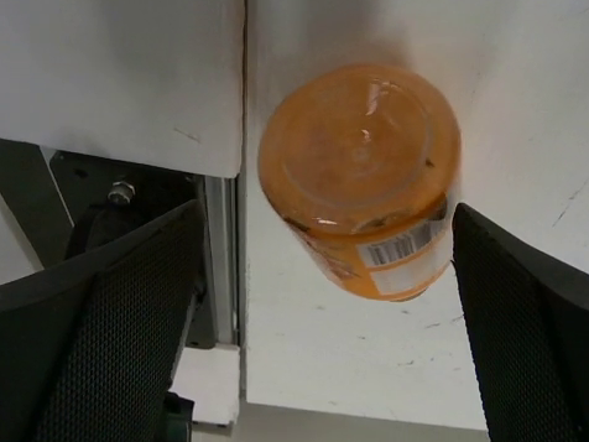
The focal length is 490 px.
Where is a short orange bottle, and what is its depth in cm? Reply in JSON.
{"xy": [359, 155], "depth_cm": 15.2}
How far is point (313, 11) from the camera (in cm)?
16.9
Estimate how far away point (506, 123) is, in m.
0.199
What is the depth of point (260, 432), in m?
0.527
